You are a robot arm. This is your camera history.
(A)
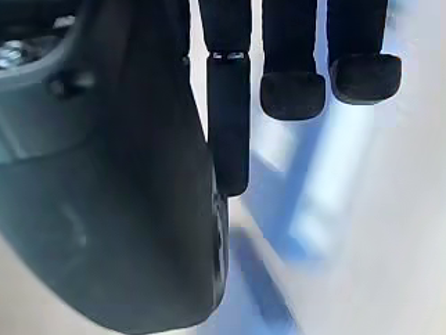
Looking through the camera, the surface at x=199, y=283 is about 0.078 meters away.
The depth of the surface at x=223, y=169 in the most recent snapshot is 0.140 meters.
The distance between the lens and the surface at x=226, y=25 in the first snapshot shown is 0.129 meters.
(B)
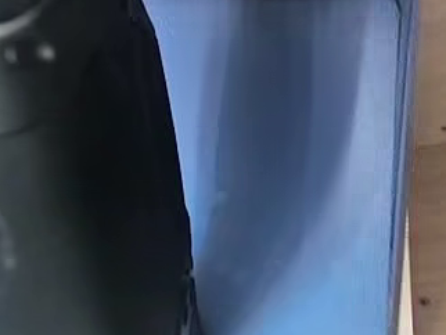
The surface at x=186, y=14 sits 0.077 meters from the camera.
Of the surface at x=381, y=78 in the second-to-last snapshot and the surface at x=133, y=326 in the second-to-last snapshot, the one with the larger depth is the surface at x=381, y=78 in the second-to-last snapshot.
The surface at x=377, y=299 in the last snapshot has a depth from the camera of 0.088 meters.
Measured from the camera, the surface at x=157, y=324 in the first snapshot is 0.079 meters away.
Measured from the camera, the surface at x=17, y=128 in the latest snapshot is 0.049 meters away.
